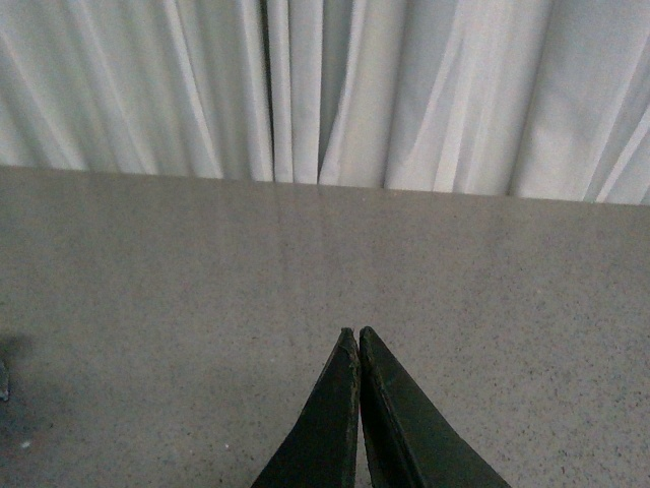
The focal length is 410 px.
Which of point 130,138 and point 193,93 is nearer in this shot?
point 193,93

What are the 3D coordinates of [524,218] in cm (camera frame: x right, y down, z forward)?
(27.1, -4.2, 54.7)

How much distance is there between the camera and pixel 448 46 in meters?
0.47

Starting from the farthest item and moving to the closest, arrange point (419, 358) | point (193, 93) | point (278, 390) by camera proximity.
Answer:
point (193, 93) > point (419, 358) > point (278, 390)

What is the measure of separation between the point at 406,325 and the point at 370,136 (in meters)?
0.32

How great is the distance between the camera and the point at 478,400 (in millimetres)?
315

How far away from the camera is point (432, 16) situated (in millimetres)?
456

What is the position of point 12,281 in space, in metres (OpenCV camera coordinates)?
(-0.352, 0.036, 0.450)

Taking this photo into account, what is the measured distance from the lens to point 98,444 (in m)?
0.29

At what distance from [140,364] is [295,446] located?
1.092 feet

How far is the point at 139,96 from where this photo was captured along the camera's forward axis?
0.64 metres

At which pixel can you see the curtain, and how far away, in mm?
[326, 87], 547 mm

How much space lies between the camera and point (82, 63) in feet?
2.01

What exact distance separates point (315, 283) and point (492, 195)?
0.33m

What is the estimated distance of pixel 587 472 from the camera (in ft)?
0.88

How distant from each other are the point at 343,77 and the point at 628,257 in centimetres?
40.8

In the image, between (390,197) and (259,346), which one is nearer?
(259,346)

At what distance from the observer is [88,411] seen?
311 millimetres
